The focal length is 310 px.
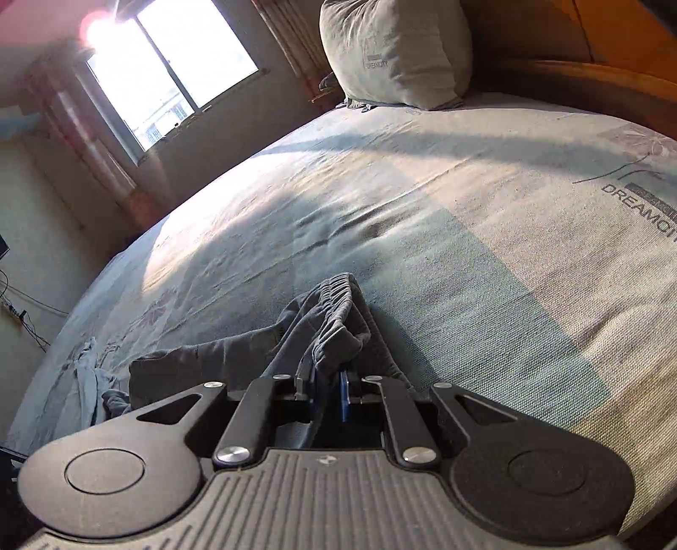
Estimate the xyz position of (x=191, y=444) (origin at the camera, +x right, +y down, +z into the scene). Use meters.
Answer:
(-0.030, 0.034, 0.060)

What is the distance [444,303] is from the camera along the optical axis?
0.674 feet

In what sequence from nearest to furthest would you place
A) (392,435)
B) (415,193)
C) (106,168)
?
(392,435) → (415,193) → (106,168)

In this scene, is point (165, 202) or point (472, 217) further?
point (165, 202)

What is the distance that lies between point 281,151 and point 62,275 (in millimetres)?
2095

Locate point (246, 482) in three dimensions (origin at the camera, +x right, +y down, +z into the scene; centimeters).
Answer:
(-1.5, 3.5, 4.8)

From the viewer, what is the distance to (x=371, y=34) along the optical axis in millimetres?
539

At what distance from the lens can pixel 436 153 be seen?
15.33 inches

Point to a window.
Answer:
(169, 71)

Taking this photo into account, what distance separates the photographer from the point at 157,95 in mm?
2034

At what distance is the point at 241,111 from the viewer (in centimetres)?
213.8

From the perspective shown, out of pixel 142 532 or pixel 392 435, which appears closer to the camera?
pixel 142 532

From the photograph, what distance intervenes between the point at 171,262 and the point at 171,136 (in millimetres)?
2180

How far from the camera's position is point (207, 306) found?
1.273 feet

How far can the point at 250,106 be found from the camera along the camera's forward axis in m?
2.127

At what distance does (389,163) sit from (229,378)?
1.249 ft

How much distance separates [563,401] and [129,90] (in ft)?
10.430

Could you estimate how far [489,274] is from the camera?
200 mm
